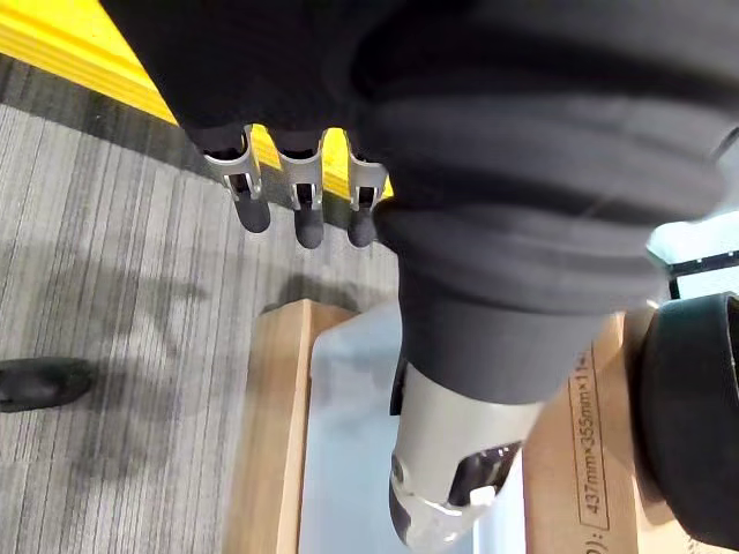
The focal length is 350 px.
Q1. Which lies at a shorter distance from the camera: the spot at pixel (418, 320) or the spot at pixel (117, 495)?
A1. spot at pixel (418, 320)

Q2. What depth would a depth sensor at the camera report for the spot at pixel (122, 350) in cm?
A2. 50.4

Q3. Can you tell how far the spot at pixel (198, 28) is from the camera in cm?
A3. 6.4

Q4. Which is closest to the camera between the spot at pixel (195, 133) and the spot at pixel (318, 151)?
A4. spot at pixel (195, 133)

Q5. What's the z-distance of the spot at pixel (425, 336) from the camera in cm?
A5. 7.3

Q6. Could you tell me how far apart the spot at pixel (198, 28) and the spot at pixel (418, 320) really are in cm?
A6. 7.0

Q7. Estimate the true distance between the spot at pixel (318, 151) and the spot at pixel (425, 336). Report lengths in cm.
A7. 11.5

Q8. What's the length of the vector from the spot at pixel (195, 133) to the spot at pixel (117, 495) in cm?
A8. 56.7

